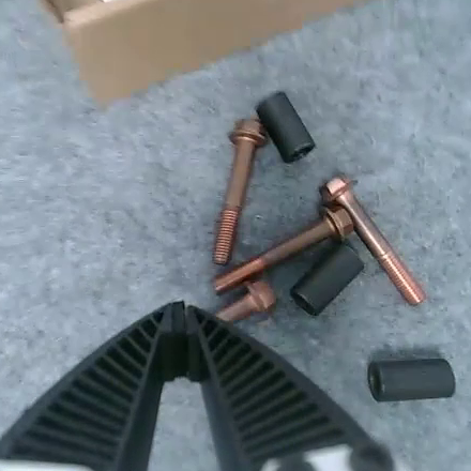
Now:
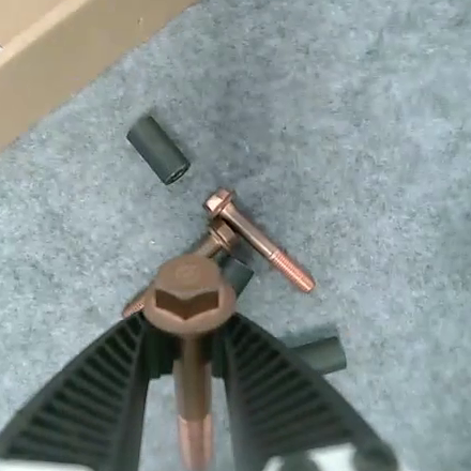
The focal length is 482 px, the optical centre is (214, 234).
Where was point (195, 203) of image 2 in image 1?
[309, 188]
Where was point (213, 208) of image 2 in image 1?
[333, 190]
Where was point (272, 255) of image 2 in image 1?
[384, 255]
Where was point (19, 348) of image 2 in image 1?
[91, 294]
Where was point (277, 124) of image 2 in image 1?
[405, 132]
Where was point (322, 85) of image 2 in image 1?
[456, 106]
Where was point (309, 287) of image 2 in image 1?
[419, 299]
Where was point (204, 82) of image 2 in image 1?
[338, 79]
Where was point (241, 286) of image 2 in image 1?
[348, 277]
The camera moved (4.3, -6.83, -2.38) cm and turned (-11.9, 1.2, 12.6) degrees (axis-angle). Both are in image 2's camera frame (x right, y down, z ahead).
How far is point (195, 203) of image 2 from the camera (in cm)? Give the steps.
Match in image 1: (309, 188)
Lens distortion: small
With the camera's turn undone = (309, 188) rotated by (11.9, -1.2, -12.6) degrees = (279, 65)
Shift in y = 65 - 203 = -138 px
Pixels from centre = 65 - 234 = -169 px
Depth = (focal length * move down - pixels from centre * move ahead) / shift = (482 * (-6.83) - (-169) * (-2.38)) / (-138) = (-3292.06 - 402.22) / (-138) = -3694.28 / (-138) = 26.8 cm
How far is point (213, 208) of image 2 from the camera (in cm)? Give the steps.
Match in image 1: (333, 190)
Lens distortion: small
With the camera's turn undone = (333, 190) rotated by (11.9, -1.2, -12.6) degrees = (303, 61)
Shift in y = 61 - 208 = -147 px
Pixels from centre = 61 - 234 = -173 px
Depth = (focal length * move down - pixels from centre * move ahead) / shift = (482 * (-6.83) - (-173) * (-2.38)) / (-147) = (-3292.06 - 411.74) / (-147) = -3703.8 / (-147) = 25.2 cm
